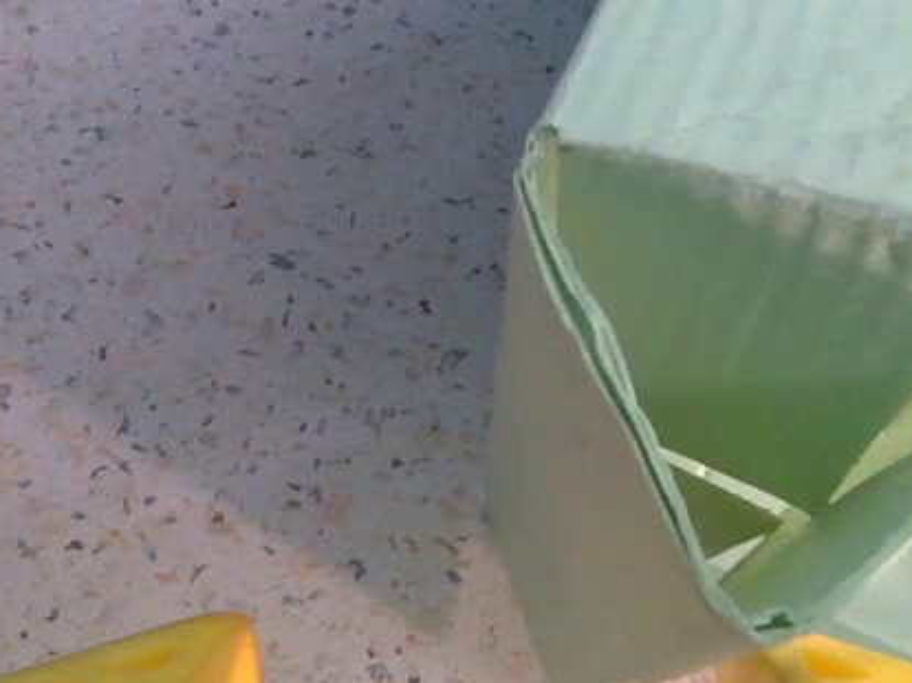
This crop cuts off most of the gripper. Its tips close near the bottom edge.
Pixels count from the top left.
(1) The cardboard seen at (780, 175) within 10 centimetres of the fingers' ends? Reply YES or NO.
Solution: YES
